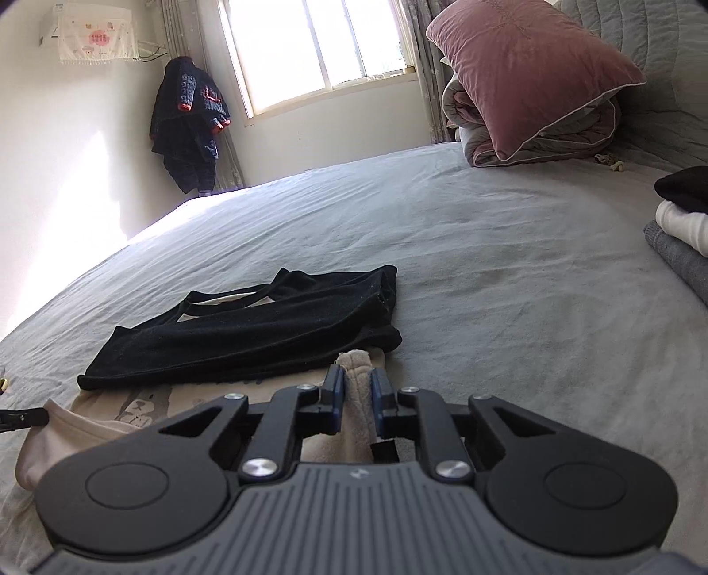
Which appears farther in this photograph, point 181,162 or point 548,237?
point 181,162

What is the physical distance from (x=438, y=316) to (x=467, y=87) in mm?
681

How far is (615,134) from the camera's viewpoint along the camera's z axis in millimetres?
636

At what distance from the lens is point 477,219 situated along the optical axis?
1.507 ft

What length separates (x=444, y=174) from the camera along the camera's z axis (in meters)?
0.78

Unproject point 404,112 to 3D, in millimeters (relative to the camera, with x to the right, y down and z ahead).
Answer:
(350, -1335, 2141)

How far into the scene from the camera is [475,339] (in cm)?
24.9

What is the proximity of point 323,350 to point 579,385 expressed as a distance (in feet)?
0.65

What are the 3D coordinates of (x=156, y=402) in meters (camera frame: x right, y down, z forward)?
(-0.192, 0.104, 0.263)

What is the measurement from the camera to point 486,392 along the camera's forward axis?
199 mm

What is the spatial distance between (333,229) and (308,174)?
93.0cm

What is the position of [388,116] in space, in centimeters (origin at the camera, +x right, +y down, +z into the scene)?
(23.2, -131.4, 218.3)

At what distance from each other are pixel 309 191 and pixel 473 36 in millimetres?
661

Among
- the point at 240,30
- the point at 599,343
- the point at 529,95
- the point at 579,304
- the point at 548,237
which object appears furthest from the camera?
the point at 240,30

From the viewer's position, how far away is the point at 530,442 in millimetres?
60

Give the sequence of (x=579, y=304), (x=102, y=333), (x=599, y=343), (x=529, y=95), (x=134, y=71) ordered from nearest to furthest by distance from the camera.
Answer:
1. (x=599, y=343)
2. (x=579, y=304)
3. (x=102, y=333)
4. (x=529, y=95)
5. (x=134, y=71)

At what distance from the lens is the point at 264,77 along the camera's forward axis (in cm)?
222.8

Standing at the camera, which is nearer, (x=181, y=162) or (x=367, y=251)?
(x=367, y=251)

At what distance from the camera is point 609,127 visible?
0.60 meters

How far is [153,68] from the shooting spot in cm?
191.8

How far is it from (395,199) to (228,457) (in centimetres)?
63.8

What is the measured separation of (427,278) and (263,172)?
2.57m

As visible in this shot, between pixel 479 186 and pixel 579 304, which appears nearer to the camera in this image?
pixel 579 304
